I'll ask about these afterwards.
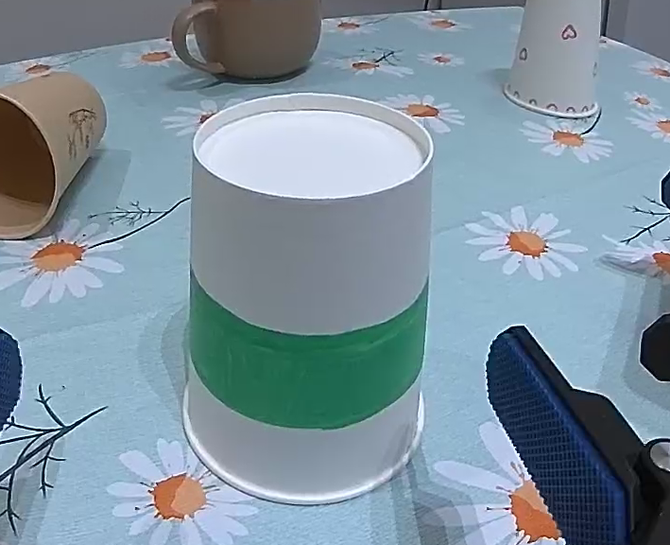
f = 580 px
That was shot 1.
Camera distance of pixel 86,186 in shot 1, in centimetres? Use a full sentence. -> Measured from the camera, pixel 86,186 in shot 1 is 27.6 cm away.
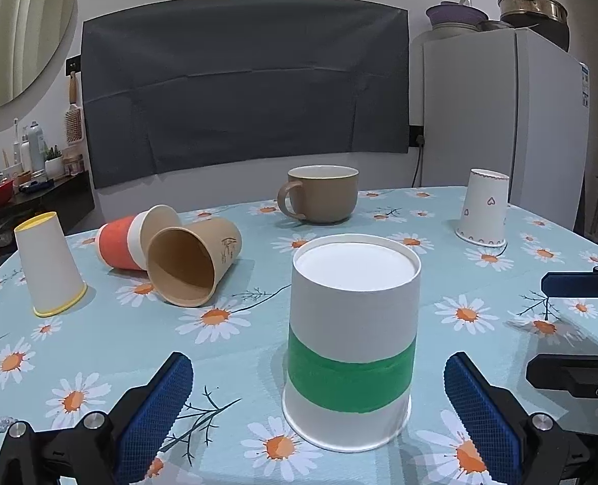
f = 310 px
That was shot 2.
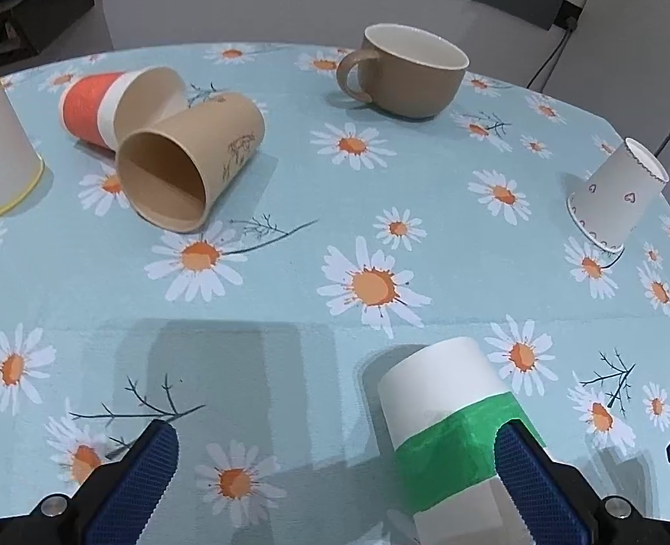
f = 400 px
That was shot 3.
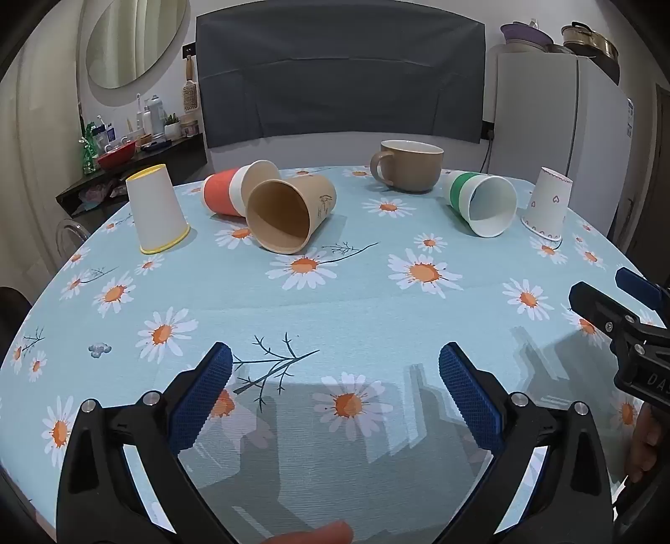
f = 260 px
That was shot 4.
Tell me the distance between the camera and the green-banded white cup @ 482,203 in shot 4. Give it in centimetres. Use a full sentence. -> The camera is separated from the green-banded white cup @ 482,203 in shot 4 by 28.4 cm.
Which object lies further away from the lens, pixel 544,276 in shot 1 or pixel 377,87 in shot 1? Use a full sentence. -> Of pixel 544,276 in shot 1 and pixel 377,87 in shot 1, the one sitting further away is pixel 377,87 in shot 1.
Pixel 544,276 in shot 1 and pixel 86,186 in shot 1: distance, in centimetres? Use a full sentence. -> The distance separating pixel 544,276 in shot 1 and pixel 86,186 in shot 1 is roughly 22.3 cm.
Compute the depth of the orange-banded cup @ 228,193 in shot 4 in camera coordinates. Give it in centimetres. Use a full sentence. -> The estimated depth of the orange-banded cup @ 228,193 in shot 4 from the camera is 25.8 cm.
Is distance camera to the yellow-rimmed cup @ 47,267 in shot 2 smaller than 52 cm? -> yes
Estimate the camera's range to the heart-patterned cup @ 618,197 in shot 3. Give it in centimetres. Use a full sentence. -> The heart-patterned cup @ 618,197 in shot 3 appears at a camera distance of 27.1 cm.
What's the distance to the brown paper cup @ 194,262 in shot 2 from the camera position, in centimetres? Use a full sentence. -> The brown paper cup @ 194,262 in shot 2 appears at a camera distance of 29.7 cm.
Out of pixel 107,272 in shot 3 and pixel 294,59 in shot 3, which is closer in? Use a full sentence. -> Comparing how far pixel 107,272 in shot 3 and pixel 294,59 in shot 3 are from the camera, the nearer is pixel 107,272 in shot 3.
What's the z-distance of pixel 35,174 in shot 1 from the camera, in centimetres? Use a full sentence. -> Pixel 35,174 in shot 1 is at a depth of 26.8 cm.
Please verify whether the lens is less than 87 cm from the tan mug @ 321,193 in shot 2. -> yes
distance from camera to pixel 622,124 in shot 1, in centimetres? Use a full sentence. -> The z-distance from the camera to pixel 622,124 in shot 1 is 37.1 cm.
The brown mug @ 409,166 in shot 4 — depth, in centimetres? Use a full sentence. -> The brown mug @ 409,166 in shot 4 lies at roughly 32.7 cm from the camera.
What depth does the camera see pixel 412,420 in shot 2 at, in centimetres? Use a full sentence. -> The estimated depth of pixel 412,420 in shot 2 from the camera is 14.3 cm.
